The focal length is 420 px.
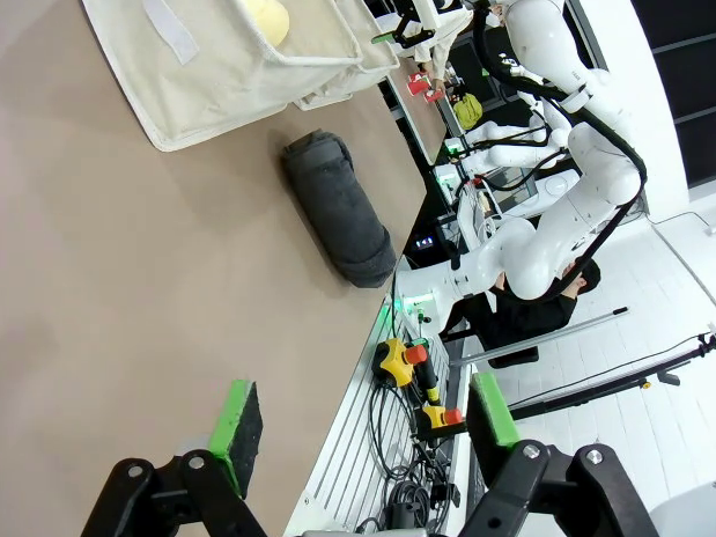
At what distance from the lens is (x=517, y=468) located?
89mm

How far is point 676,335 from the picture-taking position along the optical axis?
98.54 inches

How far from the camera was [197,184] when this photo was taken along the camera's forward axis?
14.23 inches

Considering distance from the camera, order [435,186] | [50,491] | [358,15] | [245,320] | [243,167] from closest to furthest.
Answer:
1. [50,491]
2. [245,320]
3. [243,167]
4. [358,15]
5. [435,186]

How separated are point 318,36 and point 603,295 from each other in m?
3.644

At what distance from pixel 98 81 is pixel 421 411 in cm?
92.6

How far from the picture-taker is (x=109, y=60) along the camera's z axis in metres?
0.291

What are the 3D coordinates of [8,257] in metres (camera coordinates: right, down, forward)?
(-0.209, -0.008, 0.188)

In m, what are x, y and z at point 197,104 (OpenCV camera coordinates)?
(-0.132, -0.135, 0.309)

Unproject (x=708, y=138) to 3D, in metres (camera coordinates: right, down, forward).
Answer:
(3.901, -1.471, 3.320)

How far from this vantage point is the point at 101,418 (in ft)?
0.704

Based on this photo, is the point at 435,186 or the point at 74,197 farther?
the point at 435,186

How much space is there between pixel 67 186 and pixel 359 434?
0.640 metres

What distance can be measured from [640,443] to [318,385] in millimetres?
2584

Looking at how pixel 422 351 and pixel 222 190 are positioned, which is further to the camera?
pixel 422 351

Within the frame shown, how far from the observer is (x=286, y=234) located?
1.539 feet

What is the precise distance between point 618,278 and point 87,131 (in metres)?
4.098

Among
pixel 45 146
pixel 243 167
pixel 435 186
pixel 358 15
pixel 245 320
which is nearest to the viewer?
pixel 45 146

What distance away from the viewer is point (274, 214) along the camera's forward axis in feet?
1.509

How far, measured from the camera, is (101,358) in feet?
0.754

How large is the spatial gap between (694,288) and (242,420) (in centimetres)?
390.4

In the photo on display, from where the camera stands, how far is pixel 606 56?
3289 mm
